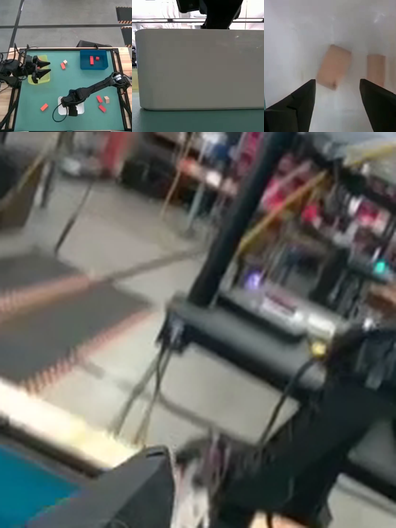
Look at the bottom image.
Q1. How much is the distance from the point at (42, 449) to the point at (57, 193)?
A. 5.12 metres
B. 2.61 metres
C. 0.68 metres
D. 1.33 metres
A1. A

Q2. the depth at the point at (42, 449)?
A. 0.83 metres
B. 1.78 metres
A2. A

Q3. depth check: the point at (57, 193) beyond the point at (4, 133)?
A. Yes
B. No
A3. A

